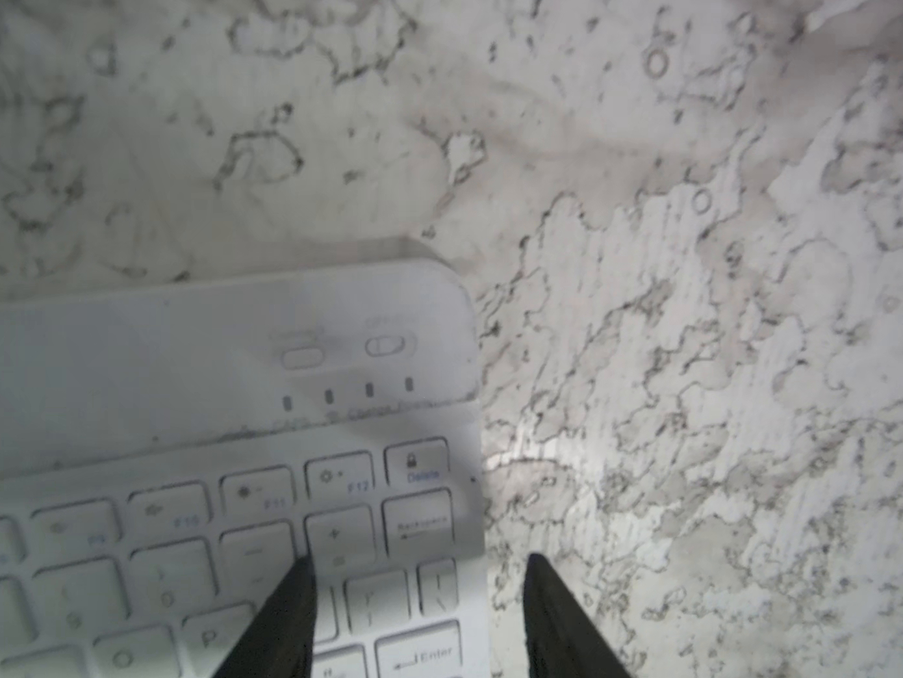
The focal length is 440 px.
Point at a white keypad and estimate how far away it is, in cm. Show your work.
Position in the image: (340, 532)
Endpoints: (309, 547), (373, 534)
Size in the image = sqrt((373 - 309)^2 + (547 - 534)^2) = 65 px
Real size: about 1.3 cm
Depth = focal length * real size / size in the image = 440 * 1.3 / 65 = 8.8 cm
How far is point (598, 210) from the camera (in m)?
0.09
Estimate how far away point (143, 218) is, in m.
0.07
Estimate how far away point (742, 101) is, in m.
0.09
